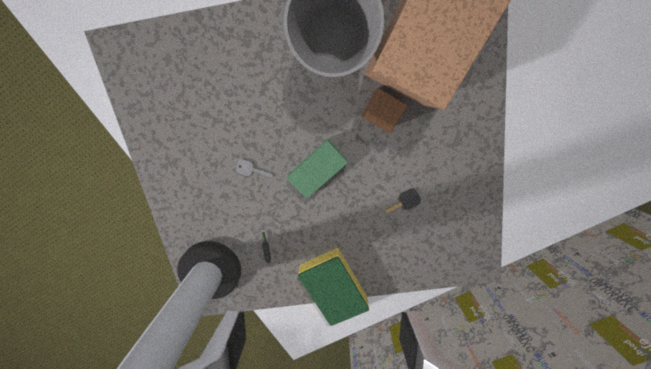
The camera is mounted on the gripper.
**In tool terms, how much left/right and up/down until the tool tip points at the box at column 433, row 47? Give it in centimeters.**
right 10 cm / up 13 cm

**Tell me how much farther the gripper must advance to line up with the block at column 317, row 168. Give it in centimeters.**
27 cm

**distance from fingertips to the key at column 406, row 201? Give it in centimeters.**
32 cm

**fingers to the key at column 249, row 168 how far
Give it in centimeters.**
31 cm

**What's the horizontal offset of the cup from the tool tip in this view? Give it in centimeters.**
right 1 cm

